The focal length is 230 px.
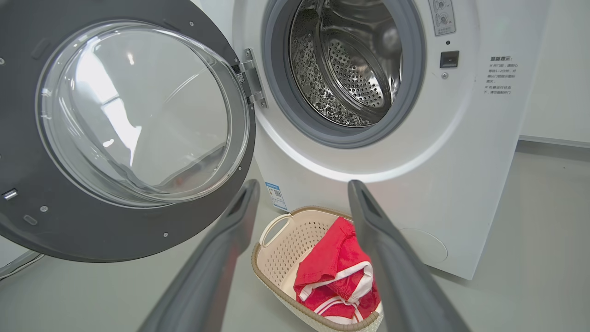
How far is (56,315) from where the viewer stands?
66.7 cm

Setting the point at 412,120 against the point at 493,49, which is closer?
the point at 493,49

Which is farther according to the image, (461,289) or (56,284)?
(56,284)

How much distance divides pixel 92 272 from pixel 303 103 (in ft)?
3.160

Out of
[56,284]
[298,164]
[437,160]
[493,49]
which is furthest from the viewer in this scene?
[56,284]

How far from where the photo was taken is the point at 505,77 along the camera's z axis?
0.875 ft

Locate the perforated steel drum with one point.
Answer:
(355,69)

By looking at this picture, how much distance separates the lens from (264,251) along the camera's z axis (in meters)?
0.540

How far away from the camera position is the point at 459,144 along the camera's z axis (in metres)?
0.340

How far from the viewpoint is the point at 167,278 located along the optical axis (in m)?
0.699

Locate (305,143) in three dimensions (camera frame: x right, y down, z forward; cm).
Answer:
(3.0, -9.6, 54.2)

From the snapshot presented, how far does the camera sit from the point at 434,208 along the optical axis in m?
0.426

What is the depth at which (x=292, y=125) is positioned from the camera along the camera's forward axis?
21.10 inches

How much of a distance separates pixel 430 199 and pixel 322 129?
0.850 ft

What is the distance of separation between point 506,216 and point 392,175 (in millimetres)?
450

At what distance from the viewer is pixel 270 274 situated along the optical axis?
1.799ft

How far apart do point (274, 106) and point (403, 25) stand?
0.305 m

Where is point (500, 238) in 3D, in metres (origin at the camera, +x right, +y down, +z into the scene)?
(0.540, 0.144, 0.563)
